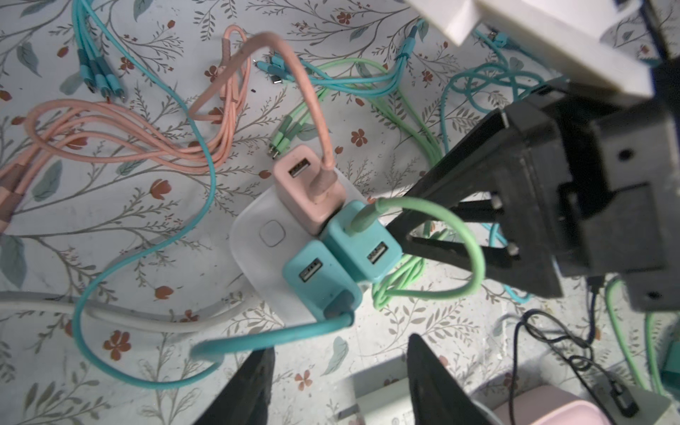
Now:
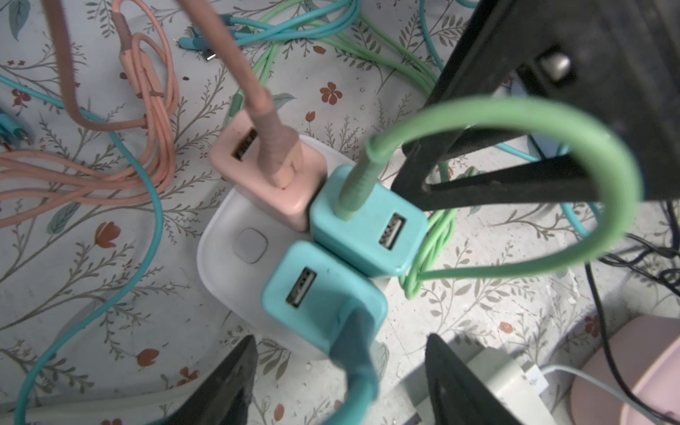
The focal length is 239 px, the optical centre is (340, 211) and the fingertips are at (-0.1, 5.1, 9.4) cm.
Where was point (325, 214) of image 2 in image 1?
[337, 228]
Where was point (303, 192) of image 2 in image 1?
[327, 209]
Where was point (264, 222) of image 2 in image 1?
[287, 220]
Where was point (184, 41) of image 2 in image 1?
[261, 64]
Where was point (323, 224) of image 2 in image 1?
[335, 234]
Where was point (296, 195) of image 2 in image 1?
[322, 210]
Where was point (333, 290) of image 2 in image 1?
[331, 277]
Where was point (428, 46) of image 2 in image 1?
[442, 127]
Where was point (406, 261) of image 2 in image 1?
[381, 274]
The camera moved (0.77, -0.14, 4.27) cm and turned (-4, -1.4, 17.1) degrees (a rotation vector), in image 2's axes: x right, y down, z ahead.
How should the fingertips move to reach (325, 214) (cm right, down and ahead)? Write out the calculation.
Same point in image 1: (337, 228)
Lens distortion: small
With the camera's turn undone = (337, 228) rotated by (4, 1.4, -17.1) degrees = (345, 211)
Parallax in x = 345 - 325 = 20 px
Pixels from centre = 345 - 340 = 5 px
Depth = (focal length * move right - pixels from centre * move ahead) / parallax = (239 * 0.77 - 5 * 4.27) / 20 = (184.03 - 21.35) / 20 = 162.68 / 20 = 8.1 cm
Right of the camera = (x - centre x) * depth / focal length = (325 - 340) * 8.1 / 239 = -0.5 cm
Down from the camera = (y - centre y) * depth / focal length = (214 - 211) * 8.1 / 239 = 0.1 cm
Offset = (right, down, depth) - fingertips = (-0.5, 0.1, 8.1) - (-0.1, 5.1, 9.4) = (-0.4, -5.0, -1.3) cm
Between the fingers? no
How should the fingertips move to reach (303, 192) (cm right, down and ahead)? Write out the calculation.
Same point in image 1: (327, 209)
Lens distortion: small
With the camera's turn undone = (327, 209) rotated by (4, 1.4, -17.1) degrees = (330, 196)
Parallax in x = 330 - 303 = 27 px
Pixels from centre = 330 - 340 = -10 px
Depth = (focal length * move right - pixels from centre * move ahead) / parallax = (239 * 0.77 - (-10) * 4.27) / 27 = (184.03 - (-42.7)) / 27 = 226.73 / 27 = 8.4 cm
Right of the camera = (x - centre x) * depth / focal length = (303 - 340) * 8.4 / 239 = -1.3 cm
Down from the camera = (y - centre y) * depth / focal length = (192 - 211) * 8.4 / 239 = -0.7 cm
Offset = (right, down, depth) - fingertips = (-1.3, -0.7, 8.4) - (-0.1, 5.1, 9.4) = (-1.2, -5.8, -1.0) cm
Between the fingers? no
